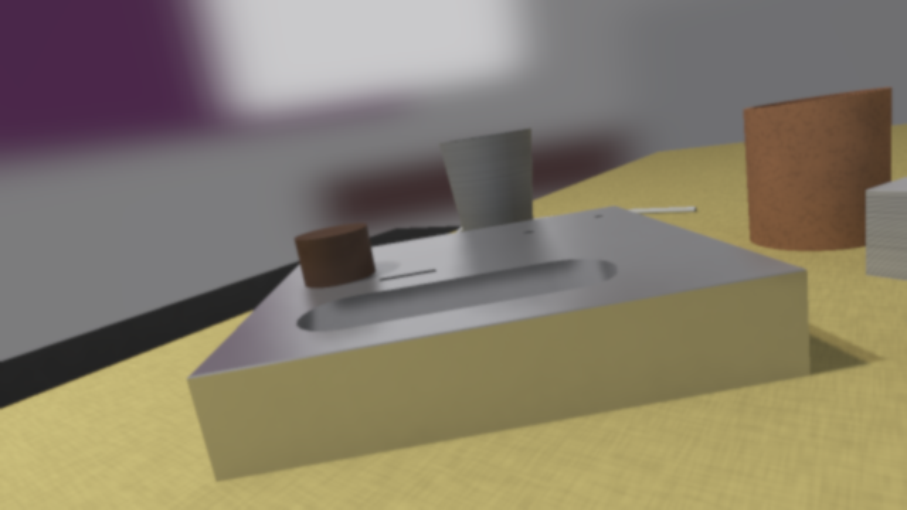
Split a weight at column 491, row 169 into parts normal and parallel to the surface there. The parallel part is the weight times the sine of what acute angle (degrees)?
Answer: 84
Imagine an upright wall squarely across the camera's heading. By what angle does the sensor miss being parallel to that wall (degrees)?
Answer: 12
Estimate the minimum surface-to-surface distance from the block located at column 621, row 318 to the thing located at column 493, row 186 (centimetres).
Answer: 2.9
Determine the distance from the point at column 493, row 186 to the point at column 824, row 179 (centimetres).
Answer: 20.0
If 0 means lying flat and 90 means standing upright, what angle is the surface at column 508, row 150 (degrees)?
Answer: 84
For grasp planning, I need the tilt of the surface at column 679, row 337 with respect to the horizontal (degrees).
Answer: 90
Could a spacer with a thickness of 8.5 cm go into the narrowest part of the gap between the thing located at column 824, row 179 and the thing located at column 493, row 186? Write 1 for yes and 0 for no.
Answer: 1
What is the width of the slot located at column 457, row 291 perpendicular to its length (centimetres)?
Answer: 4.6
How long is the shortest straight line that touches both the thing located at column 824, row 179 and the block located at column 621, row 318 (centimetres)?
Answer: 8.6
